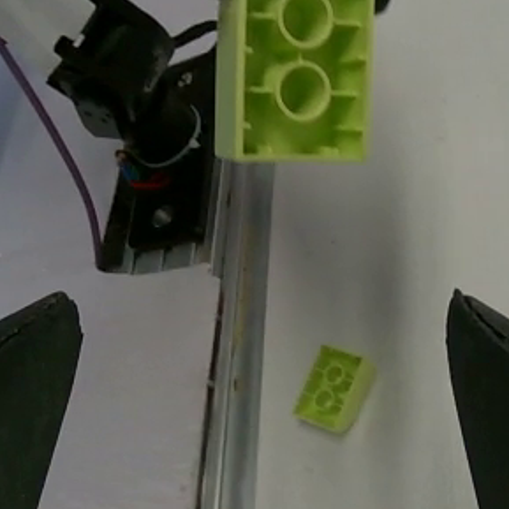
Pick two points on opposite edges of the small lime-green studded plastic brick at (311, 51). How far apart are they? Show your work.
Physical size ≈ 3.5 cm
Opposite edges: (217, 45), (372, 55)
Size in the image = √((372 - 217)² + (55 - 45)²) = 155 px
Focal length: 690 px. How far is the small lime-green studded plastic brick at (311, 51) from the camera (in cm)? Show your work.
Depth = focal length · physical size / size in the image = 690 · 3.5 / 155 = 15.6 cm
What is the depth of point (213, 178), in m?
0.571
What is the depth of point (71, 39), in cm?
48.0
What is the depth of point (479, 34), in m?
0.529
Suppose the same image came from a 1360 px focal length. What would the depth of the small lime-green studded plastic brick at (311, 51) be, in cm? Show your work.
Depth = focal length · physical size / size in the image = 1360 · 3.5 / 155 = 30.7 cm
